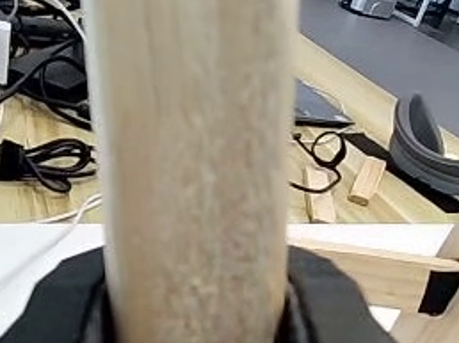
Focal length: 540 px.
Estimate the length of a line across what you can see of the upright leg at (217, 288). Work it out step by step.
True size ~ 2.4 cm
Edges: (107, 288), (285, 288)
Size in pixels = 285 - 107 = 178 px
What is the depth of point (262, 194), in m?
0.067
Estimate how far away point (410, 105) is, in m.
0.688
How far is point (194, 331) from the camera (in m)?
0.070
